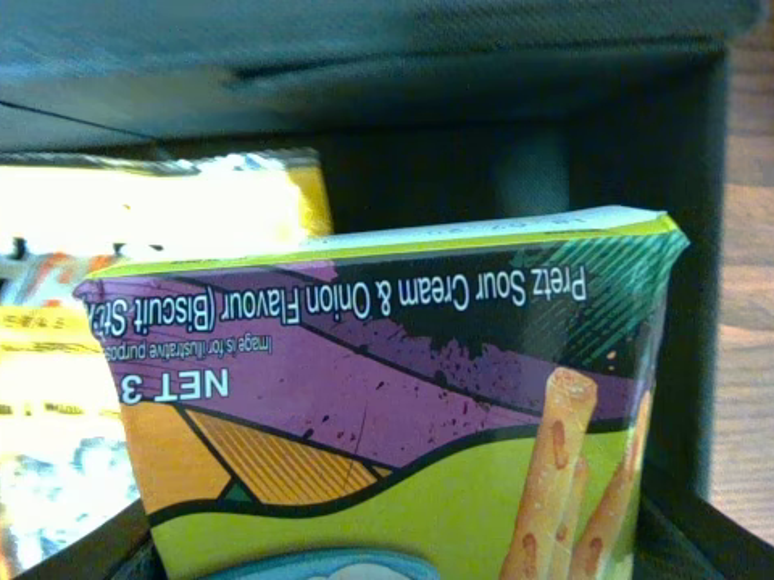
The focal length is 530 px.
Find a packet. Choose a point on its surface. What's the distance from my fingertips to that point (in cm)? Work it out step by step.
Where the fingertips would meet: pixel (408, 479), depth ~ 9.5 cm
Packet: pixel (384, 381), depth ~ 6.7 cm
Forward = object depth - fingertip depth = 6.7 - 9.5 = -2.8 cm
Right of the fingertips ~ -0.3 cm
Down from the fingertips ~ -2.3 cm
Total distance = sqrt(forward**2 + right**2 + down**2) = sqrt((-2.8)**2 + (-0.3)**2 + (-2.3)**2) = 3.6 cm
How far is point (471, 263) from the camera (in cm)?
6.6
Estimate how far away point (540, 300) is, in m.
0.066
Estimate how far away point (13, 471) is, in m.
0.140
